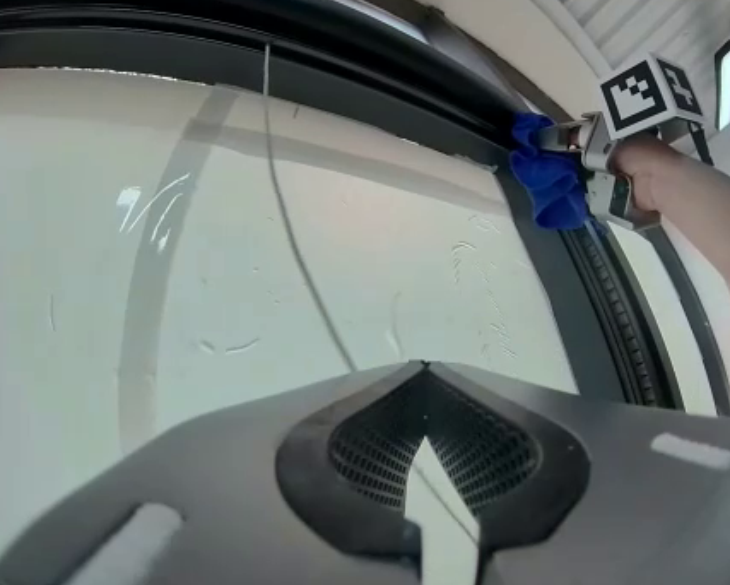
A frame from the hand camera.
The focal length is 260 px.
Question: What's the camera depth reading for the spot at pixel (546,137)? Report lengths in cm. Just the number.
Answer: 21.6

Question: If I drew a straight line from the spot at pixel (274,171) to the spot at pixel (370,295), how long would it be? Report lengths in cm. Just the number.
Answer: 13.3

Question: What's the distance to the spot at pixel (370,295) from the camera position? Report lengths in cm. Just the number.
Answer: 20.1

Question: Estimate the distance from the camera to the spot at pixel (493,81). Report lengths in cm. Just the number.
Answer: 38.4

